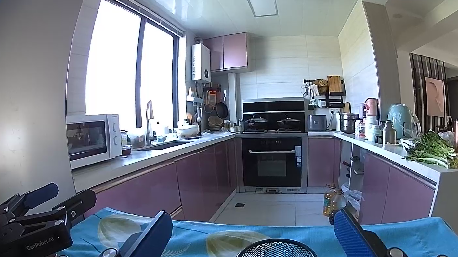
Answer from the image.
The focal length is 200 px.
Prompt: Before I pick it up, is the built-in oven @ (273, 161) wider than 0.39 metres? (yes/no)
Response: Yes.

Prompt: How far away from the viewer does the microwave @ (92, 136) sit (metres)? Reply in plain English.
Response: The depth at the microwave @ (92, 136) is 0.72 metres.

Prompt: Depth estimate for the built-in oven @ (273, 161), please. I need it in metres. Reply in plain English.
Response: The camera's distance to the built-in oven @ (273, 161) comes out to 2.46 metres.

